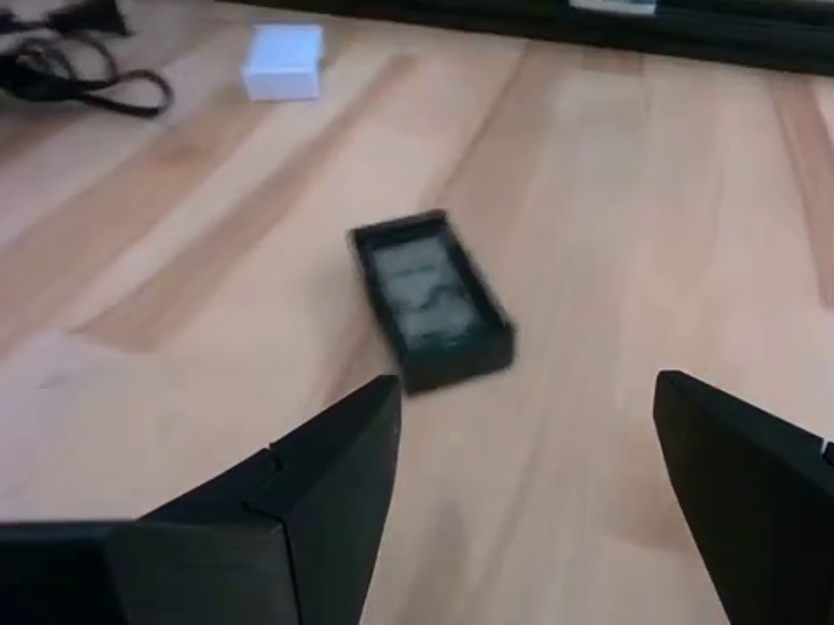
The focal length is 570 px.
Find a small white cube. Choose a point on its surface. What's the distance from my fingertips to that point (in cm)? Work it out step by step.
Where the fingertips would meet: pixel (545, 406), depth ≈ 10.9 cm
Small white cube: pixel (284, 59), depth ≈ 28.3 cm
Forward = object depth - fingertip depth = 28.3 - 10.9 = 17.4 cm
Right of the fingertips ≈ -11.4 cm
Down from the fingertips ≈ -14.4 cm
Straight-line distance = sqrt(forward^2 + right^2 + down^2) = sqrt(17.4^2 + (-11.4)^2 + (-14.4)^2) = 25.3 cm
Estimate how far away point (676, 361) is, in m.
0.172
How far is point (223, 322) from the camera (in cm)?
17.9
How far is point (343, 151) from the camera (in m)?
0.252
